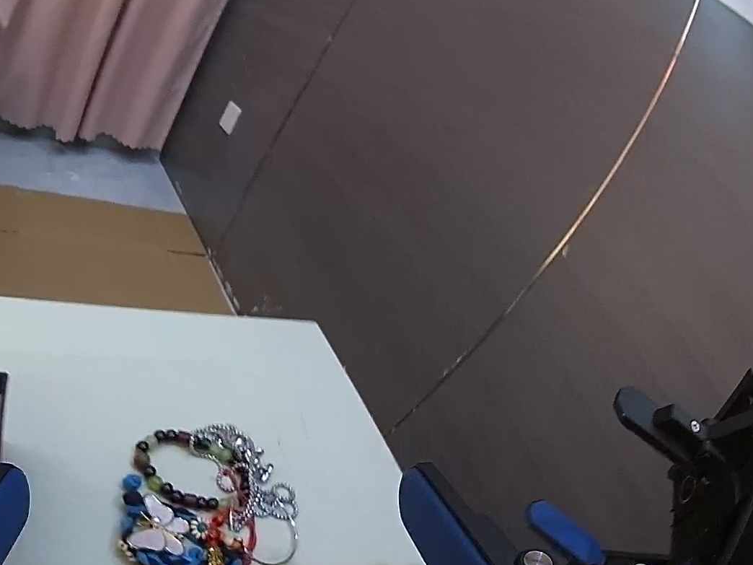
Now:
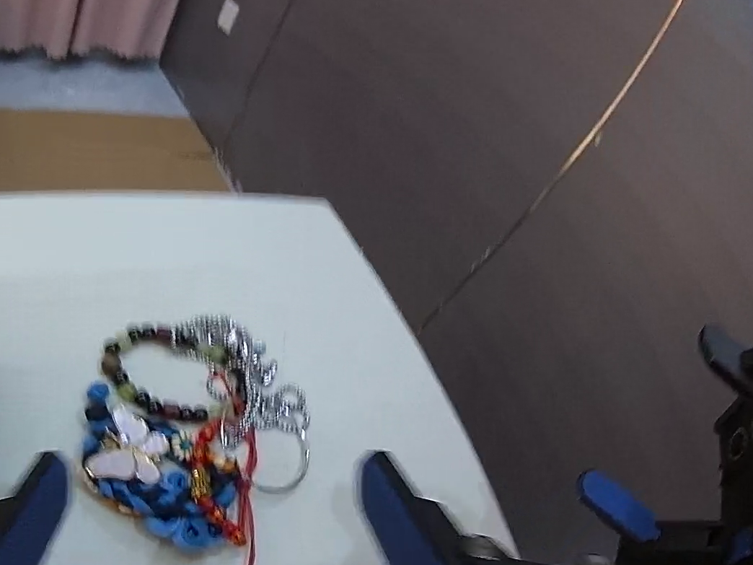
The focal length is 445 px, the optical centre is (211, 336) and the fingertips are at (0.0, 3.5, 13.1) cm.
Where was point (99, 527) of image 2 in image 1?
out of view
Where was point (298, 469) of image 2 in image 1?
[288, 549]
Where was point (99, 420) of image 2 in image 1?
[134, 505]
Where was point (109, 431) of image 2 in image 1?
[143, 514]
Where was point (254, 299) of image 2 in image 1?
[254, 410]
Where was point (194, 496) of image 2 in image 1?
out of view
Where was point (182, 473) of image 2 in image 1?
[198, 549]
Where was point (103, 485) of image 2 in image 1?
[140, 555]
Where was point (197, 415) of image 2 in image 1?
[210, 504]
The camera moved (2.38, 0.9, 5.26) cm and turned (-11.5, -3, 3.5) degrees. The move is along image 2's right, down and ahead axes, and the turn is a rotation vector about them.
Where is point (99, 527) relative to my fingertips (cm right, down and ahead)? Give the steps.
In image 1: out of view, so can't triangulate
Estimated depth ≈ 16.6 cm
Right of the camera ≈ -4.6 cm
Down from the camera ≈ 7.8 cm
Offset = (right, down, depth) - fingertips = (-4.6, 7.8, 16.6) - (0.0, 3.5, 13.1) = (-4.6, 4.3, 3.5) cm
Between the fingers? no
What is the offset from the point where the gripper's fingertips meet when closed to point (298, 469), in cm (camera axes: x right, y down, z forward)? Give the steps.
In image 1: (288, 549)
Lens distortion: too large to triangulate
Estimated depth ≈ 21.1 cm
Right of the camera ≈ 4.3 cm
Down from the camera ≈ 6.6 cm
Offset = (right, down, depth) - fingertips = (4.3, 6.6, 21.1) - (0.0, 3.5, 13.1) = (4.3, 3.1, 8.0) cm
Between the fingers? no
